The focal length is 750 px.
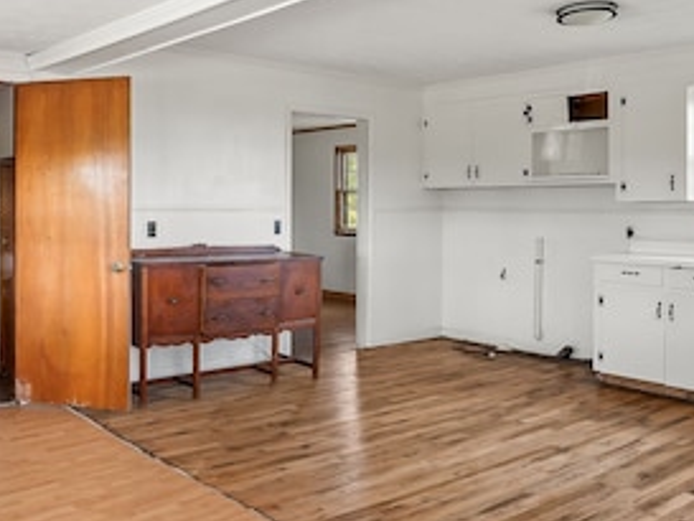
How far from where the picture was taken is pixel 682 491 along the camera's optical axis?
3.86 meters

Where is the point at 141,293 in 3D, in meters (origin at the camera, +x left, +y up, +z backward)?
(1.33, -0.21, -4.68)

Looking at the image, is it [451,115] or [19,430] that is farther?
[451,115]

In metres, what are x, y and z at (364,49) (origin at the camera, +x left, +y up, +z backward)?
(-0.09, 1.48, -5.32)

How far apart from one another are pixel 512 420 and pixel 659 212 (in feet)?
7.19

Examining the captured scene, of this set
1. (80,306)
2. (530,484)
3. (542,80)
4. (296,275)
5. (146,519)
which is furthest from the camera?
(542,80)

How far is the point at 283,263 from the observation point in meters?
5.31

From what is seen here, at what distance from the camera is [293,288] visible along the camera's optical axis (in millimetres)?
5424

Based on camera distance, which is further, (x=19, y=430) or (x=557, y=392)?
(x=557, y=392)

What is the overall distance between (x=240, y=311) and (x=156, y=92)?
166cm

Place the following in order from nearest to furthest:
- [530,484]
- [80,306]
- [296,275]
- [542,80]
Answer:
[530,484] < [80,306] < [296,275] < [542,80]

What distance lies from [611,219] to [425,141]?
172 cm

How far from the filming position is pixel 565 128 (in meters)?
6.31

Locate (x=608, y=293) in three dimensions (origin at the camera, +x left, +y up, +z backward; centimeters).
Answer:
(-176, -22, -576)

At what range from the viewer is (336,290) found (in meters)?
9.98

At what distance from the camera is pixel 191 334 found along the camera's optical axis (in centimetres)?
490

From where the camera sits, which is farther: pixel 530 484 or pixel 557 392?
pixel 557 392

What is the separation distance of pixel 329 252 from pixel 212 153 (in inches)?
181

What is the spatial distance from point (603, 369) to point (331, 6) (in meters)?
3.32

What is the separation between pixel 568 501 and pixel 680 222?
9.92 feet

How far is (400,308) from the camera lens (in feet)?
23.2

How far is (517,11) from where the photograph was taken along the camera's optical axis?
440 cm

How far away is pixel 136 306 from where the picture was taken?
15.5 ft
